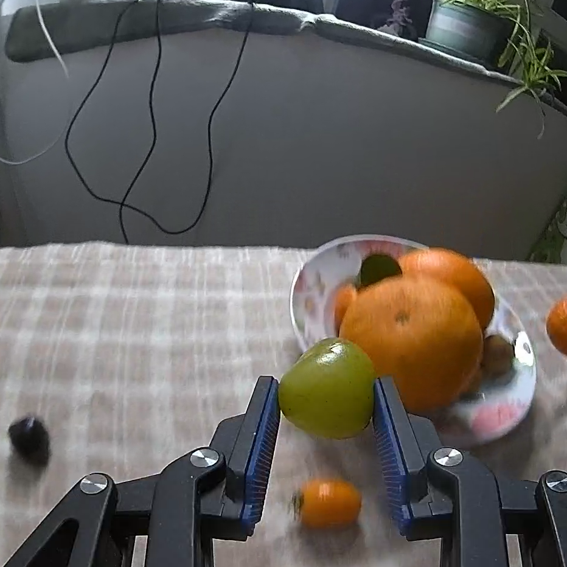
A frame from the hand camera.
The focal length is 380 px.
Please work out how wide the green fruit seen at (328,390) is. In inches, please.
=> 1.1 in
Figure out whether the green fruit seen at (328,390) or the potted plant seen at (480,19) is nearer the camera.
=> the green fruit
